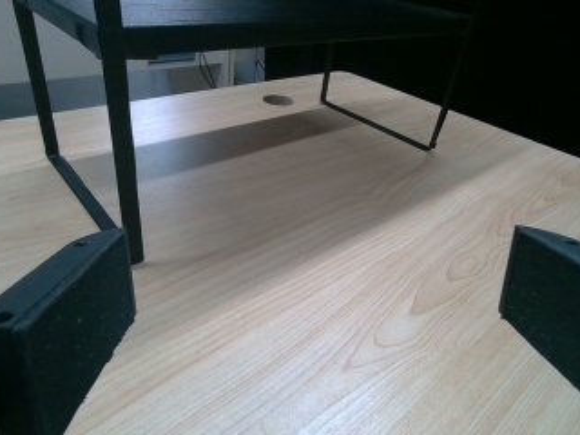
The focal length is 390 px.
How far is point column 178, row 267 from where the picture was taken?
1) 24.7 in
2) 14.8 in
2
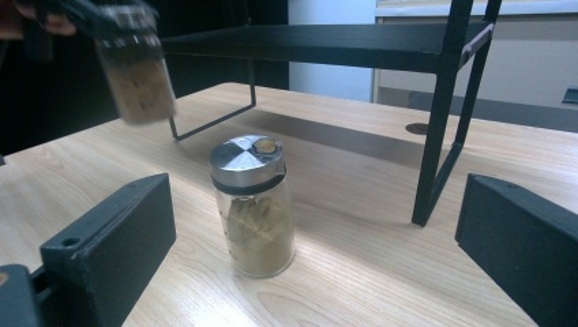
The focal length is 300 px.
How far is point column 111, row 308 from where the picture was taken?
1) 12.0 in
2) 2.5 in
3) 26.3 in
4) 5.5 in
2
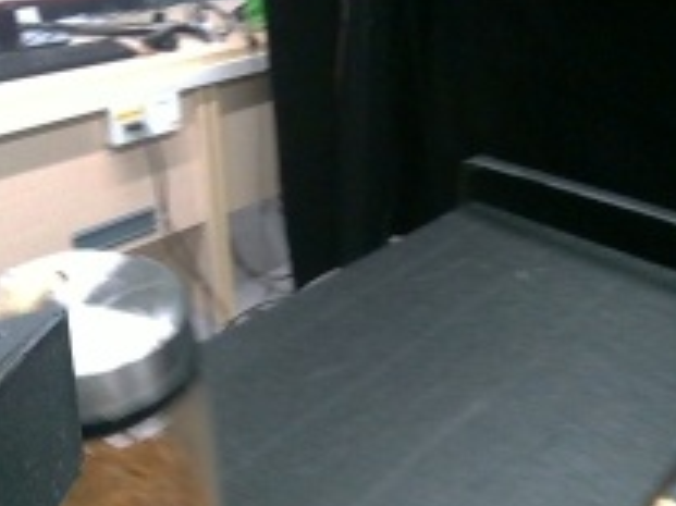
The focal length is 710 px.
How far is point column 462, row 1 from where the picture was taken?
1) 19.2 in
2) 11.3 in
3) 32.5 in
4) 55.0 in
4
